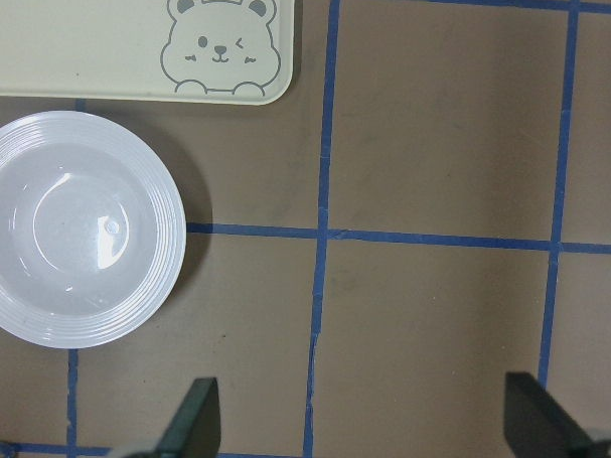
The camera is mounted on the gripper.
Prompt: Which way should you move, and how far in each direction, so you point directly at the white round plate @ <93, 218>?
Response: Left by 24.3 centimetres, then up by 2.8 centimetres

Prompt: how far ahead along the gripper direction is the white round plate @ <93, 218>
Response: ~30.6 centimetres

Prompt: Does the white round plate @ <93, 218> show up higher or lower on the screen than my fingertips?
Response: Higher

